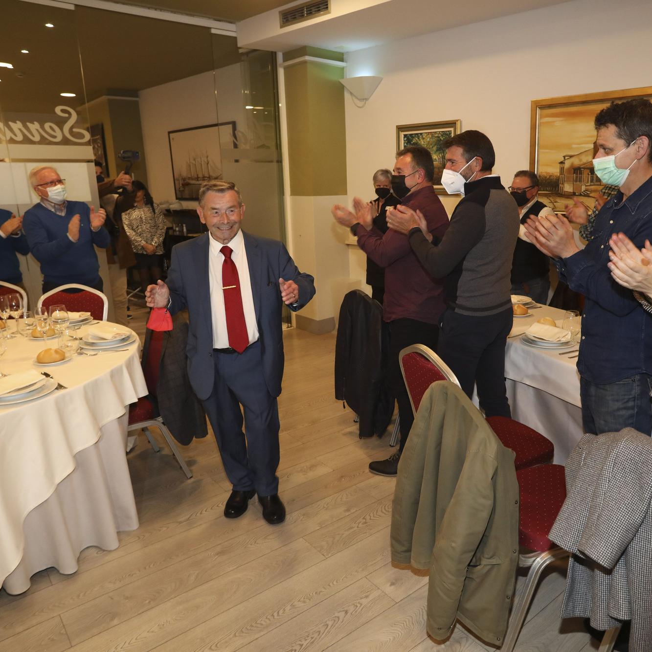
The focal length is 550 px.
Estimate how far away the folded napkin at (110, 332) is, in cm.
290.4
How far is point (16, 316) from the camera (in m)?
2.920
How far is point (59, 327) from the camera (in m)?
2.975
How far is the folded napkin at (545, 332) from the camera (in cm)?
285.5
